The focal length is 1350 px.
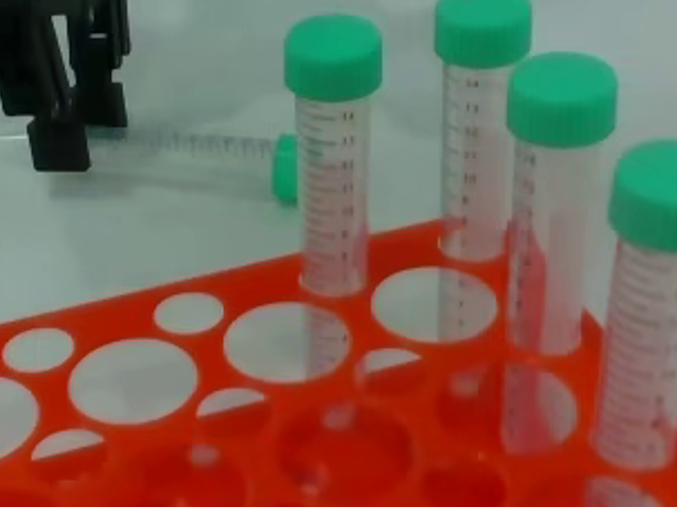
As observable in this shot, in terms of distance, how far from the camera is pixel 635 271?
26.0 centimetres

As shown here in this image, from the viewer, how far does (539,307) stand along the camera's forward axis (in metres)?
0.311

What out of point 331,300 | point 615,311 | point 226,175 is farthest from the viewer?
point 226,175

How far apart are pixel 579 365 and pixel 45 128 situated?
226mm

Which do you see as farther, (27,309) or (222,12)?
(222,12)

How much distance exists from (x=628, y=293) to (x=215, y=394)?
0.108 metres

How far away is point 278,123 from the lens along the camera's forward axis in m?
0.512

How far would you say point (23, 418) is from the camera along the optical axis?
15.06 inches

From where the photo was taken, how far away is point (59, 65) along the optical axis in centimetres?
43.9

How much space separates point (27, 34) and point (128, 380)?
11.4cm

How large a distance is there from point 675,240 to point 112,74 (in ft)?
1.099

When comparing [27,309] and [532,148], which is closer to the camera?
[532,148]

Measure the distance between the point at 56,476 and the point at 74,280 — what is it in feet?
0.456

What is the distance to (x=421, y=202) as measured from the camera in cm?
47.2

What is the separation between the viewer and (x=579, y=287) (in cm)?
31.0

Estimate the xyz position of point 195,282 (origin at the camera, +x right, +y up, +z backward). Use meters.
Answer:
(-0.036, -0.007, -0.341)

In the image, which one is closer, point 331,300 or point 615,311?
point 615,311

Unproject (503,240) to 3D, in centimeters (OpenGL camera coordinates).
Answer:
(4.0, 0.3, -33.8)

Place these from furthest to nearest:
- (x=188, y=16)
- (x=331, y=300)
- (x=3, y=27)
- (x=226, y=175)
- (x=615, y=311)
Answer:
(x=188, y=16), (x=226, y=175), (x=3, y=27), (x=331, y=300), (x=615, y=311)

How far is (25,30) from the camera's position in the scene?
0.414 meters

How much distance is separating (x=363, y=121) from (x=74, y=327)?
0.290 feet

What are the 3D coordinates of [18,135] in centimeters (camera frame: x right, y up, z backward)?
(-12.1, 4.5, -50.5)

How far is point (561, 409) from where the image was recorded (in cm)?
31.3
